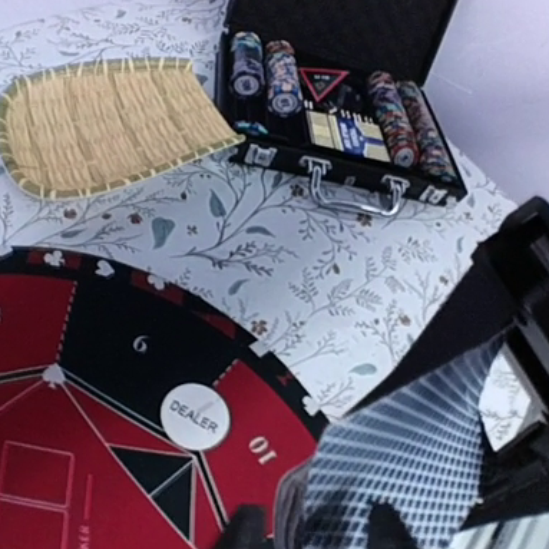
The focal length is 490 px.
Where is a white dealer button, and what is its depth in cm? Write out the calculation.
Location: (195, 417)
Endpoints: (159, 417), (230, 417)
Size in pixels = 230 - 159 = 71 px
Physical size ≈ 4.9 cm
Distance from the camera = focal length × physical size / size in pixels = 490 × 4.9 / 71 = 33.8 cm
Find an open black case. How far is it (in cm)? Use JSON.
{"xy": [347, 66], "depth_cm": 61.4}
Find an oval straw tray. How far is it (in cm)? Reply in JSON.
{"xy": [103, 125], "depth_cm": 41.2}
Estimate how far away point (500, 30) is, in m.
0.60
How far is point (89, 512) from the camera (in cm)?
25.4
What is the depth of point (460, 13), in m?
0.62
